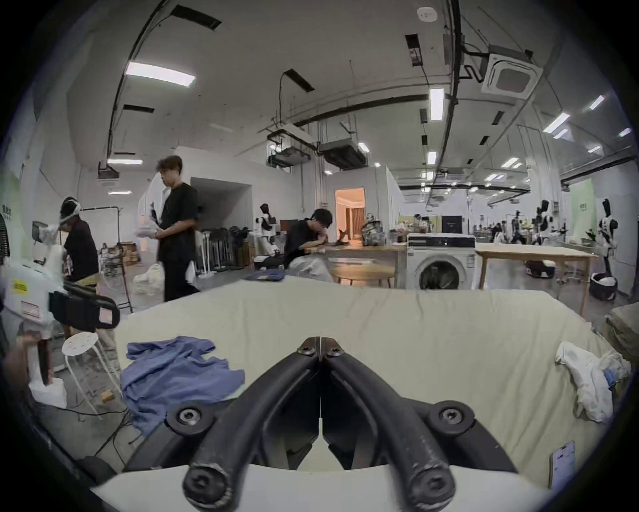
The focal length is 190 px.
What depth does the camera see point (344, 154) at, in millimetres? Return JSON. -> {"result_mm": 5265}
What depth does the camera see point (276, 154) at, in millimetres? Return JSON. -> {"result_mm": 5548}
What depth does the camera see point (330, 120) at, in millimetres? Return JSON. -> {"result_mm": 6154}
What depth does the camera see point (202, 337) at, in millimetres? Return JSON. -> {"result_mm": 534}
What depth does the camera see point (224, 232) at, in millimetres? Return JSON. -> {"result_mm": 4694}
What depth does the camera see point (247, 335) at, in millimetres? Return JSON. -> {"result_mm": 576}
